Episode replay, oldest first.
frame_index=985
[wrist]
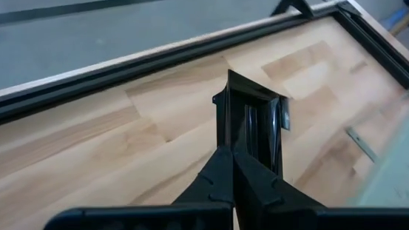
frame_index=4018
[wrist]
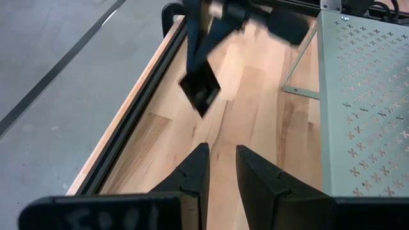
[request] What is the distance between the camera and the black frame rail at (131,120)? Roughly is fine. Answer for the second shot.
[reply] ~320 mm
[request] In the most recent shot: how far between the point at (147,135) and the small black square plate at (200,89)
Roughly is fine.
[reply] ~124 mm
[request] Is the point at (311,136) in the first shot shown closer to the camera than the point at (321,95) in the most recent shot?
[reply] no
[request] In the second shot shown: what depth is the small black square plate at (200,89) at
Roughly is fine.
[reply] ~260 mm
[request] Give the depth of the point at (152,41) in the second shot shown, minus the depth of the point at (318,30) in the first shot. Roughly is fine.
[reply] 1066 mm
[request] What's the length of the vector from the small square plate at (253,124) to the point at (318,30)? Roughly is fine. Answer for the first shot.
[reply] ~498 mm
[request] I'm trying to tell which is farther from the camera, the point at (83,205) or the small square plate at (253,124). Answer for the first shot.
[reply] the point at (83,205)
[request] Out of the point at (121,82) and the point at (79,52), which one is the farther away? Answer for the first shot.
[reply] the point at (79,52)
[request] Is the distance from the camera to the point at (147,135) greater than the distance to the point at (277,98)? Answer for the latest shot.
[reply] no
